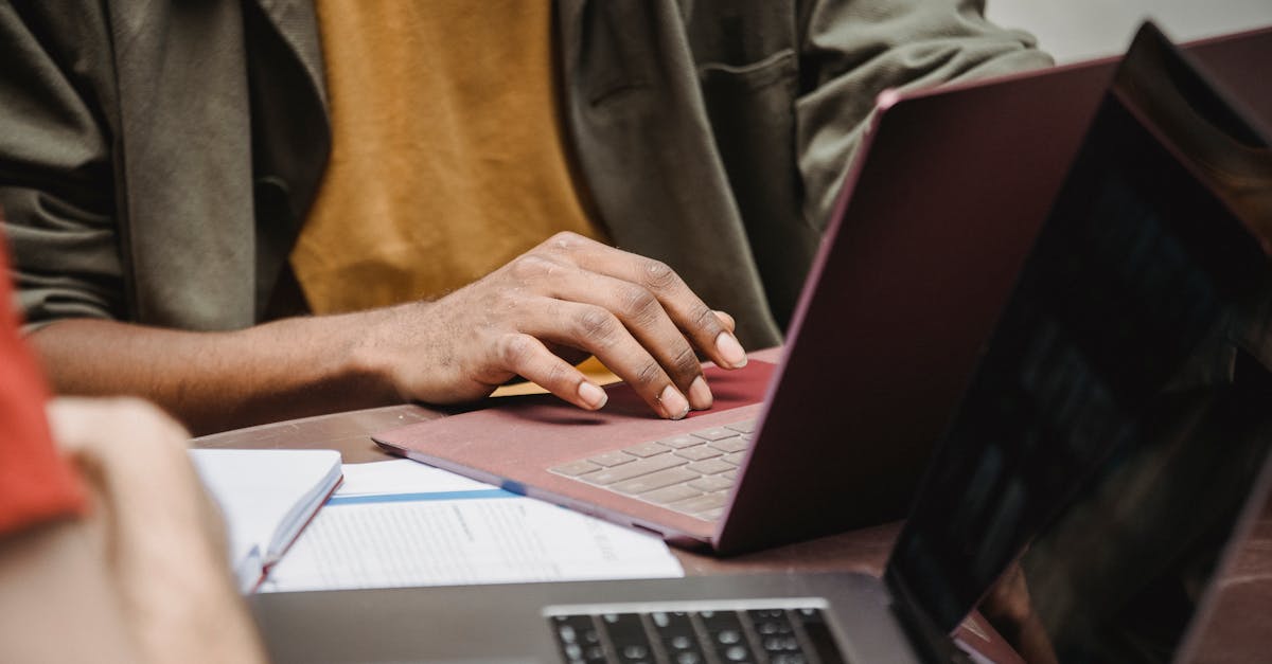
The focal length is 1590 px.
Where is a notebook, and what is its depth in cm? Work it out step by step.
Position in the image: (265, 500)
Edge pixels: (230, 567), (301, 449)
Size in the image = √((301 - 230)² + (567 - 449)²) = 138 px
True size ≈ 7.3 cm
Depth = focal length × true size / size in the image = 1590 × 7.3 / 138 = 84.1 cm
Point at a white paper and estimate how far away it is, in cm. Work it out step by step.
Position in the image: (456, 537)
Edge pixels: (303, 533), (666, 544)
Size in the image = √((666 - 303)² + (544 - 533)²) = 363 px
True size ≈ 18.8 cm
Depth = focal length × true size / size in the image = 1590 × 18.8 / 363 = 82.3 cm
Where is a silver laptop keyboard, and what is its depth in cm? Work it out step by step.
Position in the image: (672, 468)
Edge pixels: (552, 471), (740, 463)
Size in the image = √((740 - 552)² + (471 - 463)²) = 188 px
True size ≈ 10.6 cm
Depth = focal length × true size / size in the image = 1590 × 10.6 / 188 = 89.6 cm
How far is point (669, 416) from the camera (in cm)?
100.1
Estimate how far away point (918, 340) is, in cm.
76.5
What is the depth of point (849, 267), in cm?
71.0
